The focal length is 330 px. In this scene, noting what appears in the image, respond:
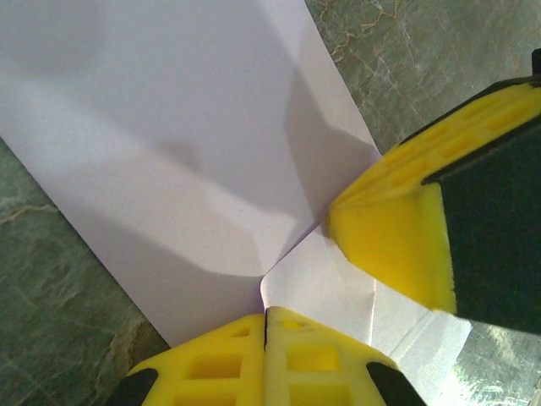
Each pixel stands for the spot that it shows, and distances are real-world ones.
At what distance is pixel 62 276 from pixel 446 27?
192 mm

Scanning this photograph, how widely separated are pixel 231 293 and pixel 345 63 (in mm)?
91

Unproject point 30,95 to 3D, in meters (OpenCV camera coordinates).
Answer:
(-0.050, -0.023, 0.069)

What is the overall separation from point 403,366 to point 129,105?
131 mm

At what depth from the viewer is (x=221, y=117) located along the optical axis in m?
0.093

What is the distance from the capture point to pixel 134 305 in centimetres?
7.7

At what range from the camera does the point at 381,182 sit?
9.3 cm

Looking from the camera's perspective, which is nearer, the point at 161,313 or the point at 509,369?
the point at 161,313

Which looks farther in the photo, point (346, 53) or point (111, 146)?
point (346, 53)

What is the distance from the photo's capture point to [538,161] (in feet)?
0.209

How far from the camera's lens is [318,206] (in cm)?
11.0

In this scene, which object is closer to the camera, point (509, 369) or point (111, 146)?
point (111, 146)

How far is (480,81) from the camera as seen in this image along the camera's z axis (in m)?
0.179

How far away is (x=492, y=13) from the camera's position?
7.60 inches

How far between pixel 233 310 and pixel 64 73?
0.071 metres

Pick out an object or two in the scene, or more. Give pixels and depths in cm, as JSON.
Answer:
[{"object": "sheet", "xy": [170, 127], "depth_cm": 8.5}]

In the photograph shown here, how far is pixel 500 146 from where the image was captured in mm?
65

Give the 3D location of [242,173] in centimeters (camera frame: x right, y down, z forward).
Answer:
(-0.7, -0.9, 9.5)
